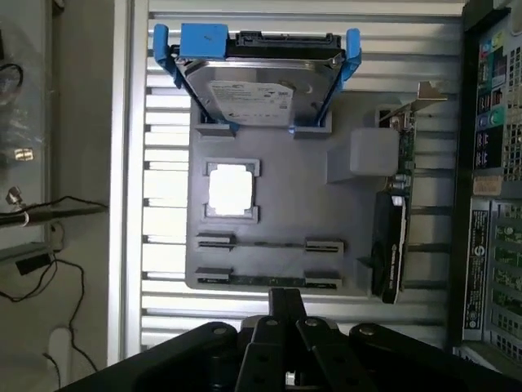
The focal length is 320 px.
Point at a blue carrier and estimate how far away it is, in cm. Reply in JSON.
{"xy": [257, 91], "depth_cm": 22.8}
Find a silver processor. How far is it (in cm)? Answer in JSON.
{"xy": [230, 190], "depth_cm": 32.2}
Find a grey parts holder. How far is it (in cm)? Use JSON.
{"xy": [277, 204], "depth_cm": 33.3}
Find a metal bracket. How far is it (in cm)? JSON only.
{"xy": [427, 94], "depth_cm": 21.0}
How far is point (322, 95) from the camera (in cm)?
23.3
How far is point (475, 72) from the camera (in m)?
0.311
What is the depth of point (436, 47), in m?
0.328
